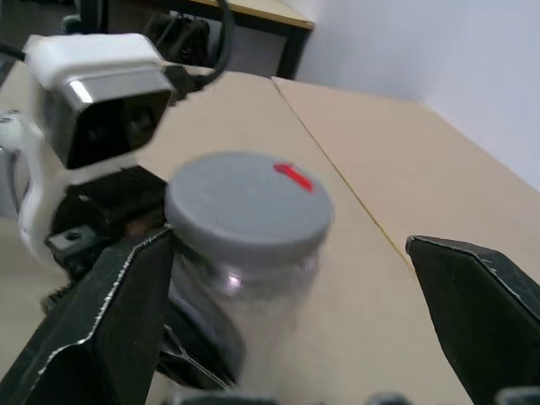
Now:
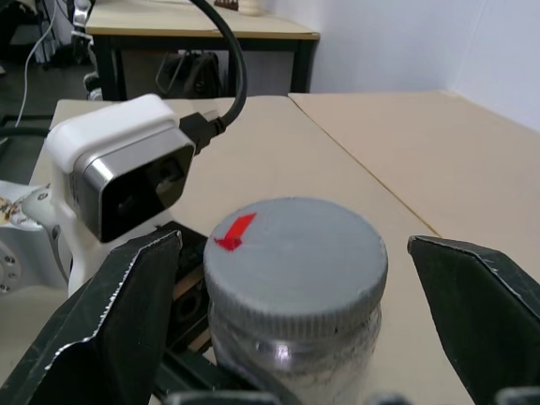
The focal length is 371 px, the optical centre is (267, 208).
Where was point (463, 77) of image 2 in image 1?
[440, 94]
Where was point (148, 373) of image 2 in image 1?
on the gripper
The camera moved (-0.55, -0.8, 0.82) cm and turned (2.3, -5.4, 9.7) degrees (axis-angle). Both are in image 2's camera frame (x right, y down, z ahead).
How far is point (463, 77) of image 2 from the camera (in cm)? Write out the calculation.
In image 1: (440, 94)
Lens distortion: small
Corrected for the turn = (440, 94) rotated by (-2.3, 5.4, -9.7) degrees = (460, 74)
Shift in x = 460 − 463 = -3 px, too small to triangulate
Estimated depth ≈ 76.5 cm
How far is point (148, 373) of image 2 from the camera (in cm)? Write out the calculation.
In image 1: it moves with the camera, so can't triangulate
Estimated depth ≈ 7.3 cm
